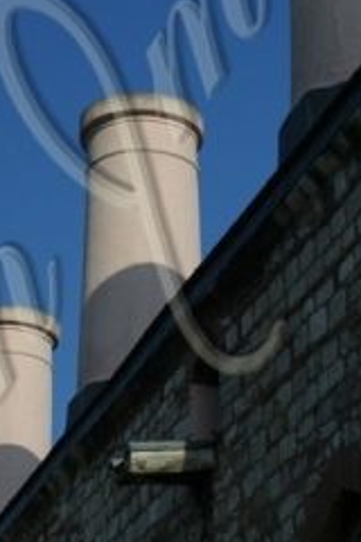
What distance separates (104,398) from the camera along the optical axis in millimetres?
11869

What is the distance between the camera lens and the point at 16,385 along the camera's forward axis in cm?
1747

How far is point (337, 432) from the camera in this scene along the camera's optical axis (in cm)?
831

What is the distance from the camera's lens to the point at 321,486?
840 centimetres

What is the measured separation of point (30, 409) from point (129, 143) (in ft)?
14.6

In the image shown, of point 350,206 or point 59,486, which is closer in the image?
point 350,206

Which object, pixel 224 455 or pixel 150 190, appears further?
pixel 150 190

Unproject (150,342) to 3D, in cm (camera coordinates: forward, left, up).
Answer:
(1095, 19, -45)

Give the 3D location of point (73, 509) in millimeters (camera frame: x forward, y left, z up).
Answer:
(12523, 775, -1721)

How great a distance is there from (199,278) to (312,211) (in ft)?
4.92

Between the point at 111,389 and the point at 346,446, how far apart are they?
372 cm

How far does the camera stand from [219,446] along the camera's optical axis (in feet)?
32.2

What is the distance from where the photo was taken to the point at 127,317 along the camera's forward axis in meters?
13.5

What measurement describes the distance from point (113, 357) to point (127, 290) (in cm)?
56

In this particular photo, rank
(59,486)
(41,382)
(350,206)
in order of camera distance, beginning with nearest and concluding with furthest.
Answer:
(350,206)
(59,486)
(41,382)

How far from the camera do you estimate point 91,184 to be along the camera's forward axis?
1433 cm

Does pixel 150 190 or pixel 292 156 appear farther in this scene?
pixel 150 190

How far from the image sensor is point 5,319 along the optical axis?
1787 cm

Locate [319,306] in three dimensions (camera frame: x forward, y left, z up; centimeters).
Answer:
(866, -69, -17)

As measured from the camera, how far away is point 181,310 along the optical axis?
10.4 m

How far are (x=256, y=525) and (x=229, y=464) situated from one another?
0.59 m

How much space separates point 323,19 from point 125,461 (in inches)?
110

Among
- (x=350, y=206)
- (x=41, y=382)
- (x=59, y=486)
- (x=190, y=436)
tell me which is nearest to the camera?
(x=350, y=206)
